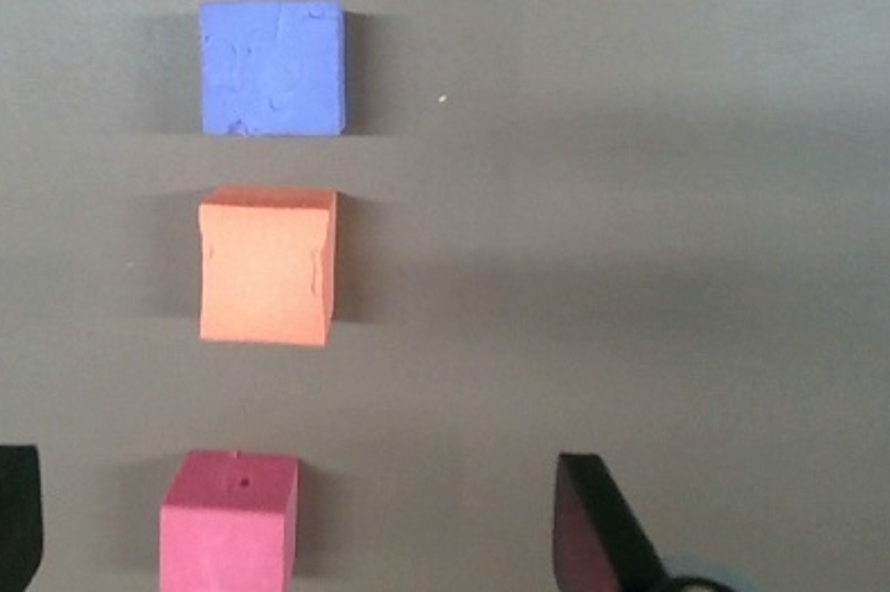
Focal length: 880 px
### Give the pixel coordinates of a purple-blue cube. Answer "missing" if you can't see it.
x=273, y=68

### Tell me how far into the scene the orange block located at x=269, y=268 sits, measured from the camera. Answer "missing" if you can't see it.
Roughly 39.7 centimeters.

